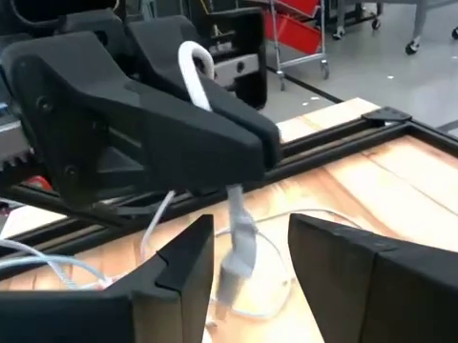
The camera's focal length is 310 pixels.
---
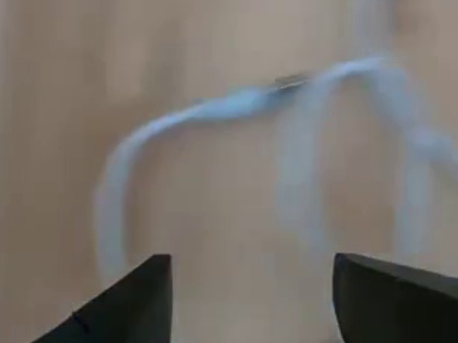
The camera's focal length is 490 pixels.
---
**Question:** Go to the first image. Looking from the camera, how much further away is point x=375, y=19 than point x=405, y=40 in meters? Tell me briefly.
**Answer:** Point x=375, y=19 is farther by 0.64 m.

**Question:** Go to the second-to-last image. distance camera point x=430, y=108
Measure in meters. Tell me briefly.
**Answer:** Roughly 2.07 m from the viewpoint.

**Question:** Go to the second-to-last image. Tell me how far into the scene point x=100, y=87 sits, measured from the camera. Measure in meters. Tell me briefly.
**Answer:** Estimated at 0.10 m.

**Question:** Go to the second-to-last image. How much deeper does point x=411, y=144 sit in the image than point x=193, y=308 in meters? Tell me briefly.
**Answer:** Something like 0.45 m.

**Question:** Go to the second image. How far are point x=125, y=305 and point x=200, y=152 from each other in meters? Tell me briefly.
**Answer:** approx 0.08 m

